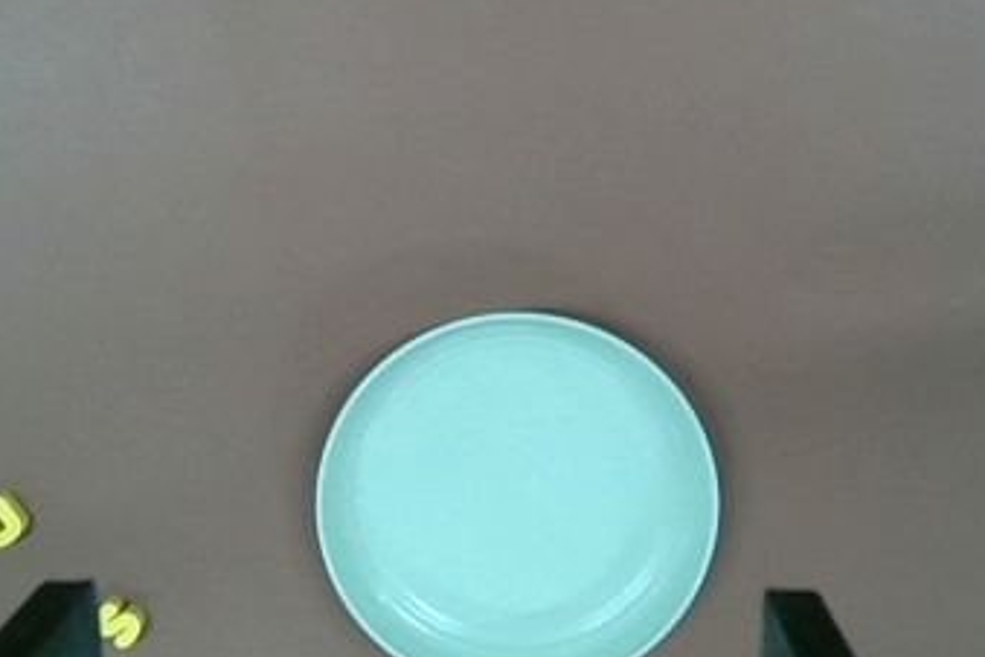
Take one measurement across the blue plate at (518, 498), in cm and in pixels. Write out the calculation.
Actual span ~ 19.6 cm
Opposite edges: (318, 504), (716, 504)
Apparent span = 716 - 318 = 398 px
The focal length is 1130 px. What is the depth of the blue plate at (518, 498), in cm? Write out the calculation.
Depth = focal length * actual span / apparent span = 1130 * 19.6 / 398 = 55.6 cm
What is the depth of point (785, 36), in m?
0.544
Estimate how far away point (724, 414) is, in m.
0.568
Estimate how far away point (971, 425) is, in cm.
56.8
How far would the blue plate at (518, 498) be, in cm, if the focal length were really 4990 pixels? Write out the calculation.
Depth = focal length * actual span / apparent span = 4990 * 19.6 / 398 = 245.7 cm
